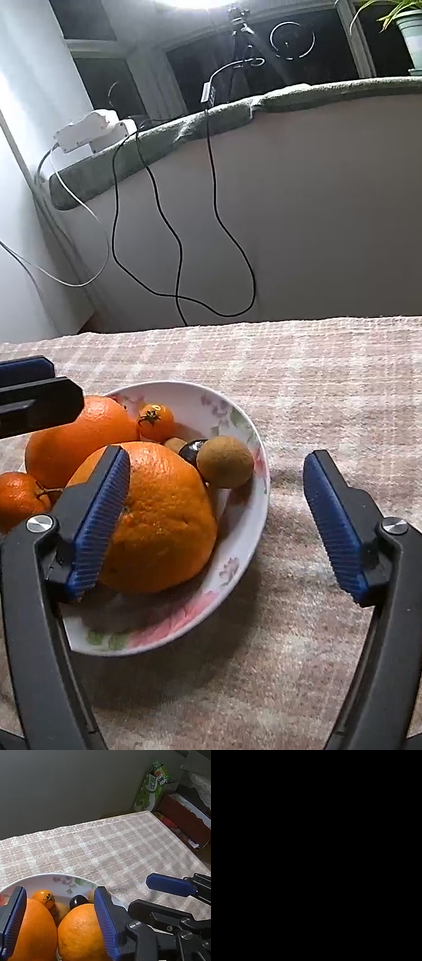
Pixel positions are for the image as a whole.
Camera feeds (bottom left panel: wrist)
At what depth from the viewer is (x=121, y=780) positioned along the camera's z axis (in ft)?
2.468

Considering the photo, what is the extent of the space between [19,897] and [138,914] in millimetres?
92

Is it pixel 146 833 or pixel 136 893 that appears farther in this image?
pixel 146 833

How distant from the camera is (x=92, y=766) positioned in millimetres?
597

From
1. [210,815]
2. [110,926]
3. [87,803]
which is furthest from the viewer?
[210,815]

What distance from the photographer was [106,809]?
82.7 cm

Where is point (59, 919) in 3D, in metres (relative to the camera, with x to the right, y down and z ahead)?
(-0.046, 0.068, 0.176)

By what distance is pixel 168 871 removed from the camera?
0.337m

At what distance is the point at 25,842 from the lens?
0.271 meters

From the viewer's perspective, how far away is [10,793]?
463 mm

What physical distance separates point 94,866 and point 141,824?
198 millimetres

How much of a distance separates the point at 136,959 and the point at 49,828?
0.673 metres

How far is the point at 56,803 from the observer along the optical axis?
2.009ft

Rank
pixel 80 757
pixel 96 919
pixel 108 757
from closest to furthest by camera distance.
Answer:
pixel 96 919
pixel 80 757
pixel 108 757

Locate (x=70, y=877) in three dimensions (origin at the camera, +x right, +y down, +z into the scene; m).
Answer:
(-0.042, 0.027, 0.215)

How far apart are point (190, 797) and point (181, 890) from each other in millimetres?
1049

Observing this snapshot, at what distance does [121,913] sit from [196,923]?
6.4cm

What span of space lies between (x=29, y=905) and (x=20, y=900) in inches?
1.87

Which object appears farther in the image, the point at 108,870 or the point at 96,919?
the point at 108,870

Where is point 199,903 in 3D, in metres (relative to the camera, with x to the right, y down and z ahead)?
(0.186, 0.091, 0.305)

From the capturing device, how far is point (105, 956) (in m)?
0.134

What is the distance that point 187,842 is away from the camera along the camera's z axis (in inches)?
32.46

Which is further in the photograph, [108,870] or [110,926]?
[108,870]
